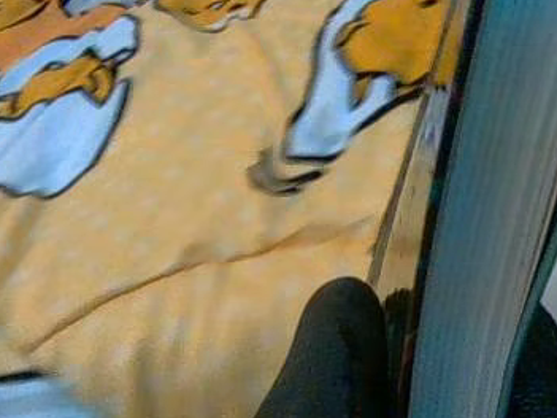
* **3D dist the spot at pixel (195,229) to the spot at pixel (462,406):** 0.287 m
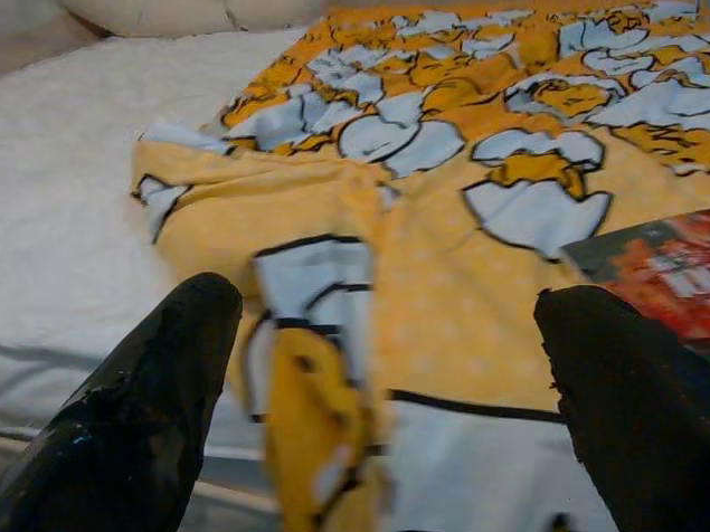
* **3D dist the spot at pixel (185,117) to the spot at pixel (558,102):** 0.565 m
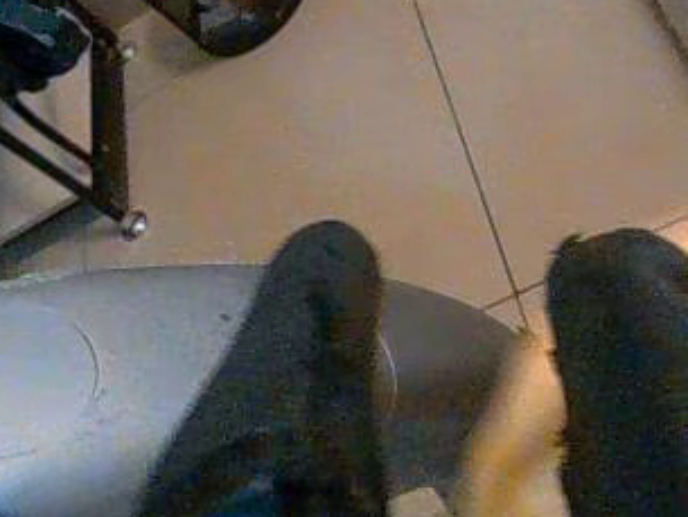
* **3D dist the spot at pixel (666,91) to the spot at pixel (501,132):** 0.182 m
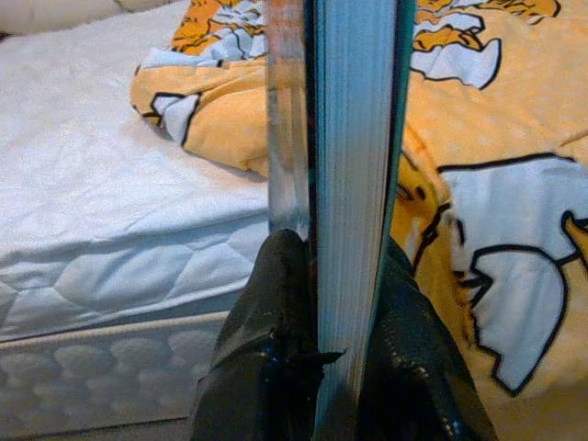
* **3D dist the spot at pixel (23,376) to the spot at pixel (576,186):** 0.602 m
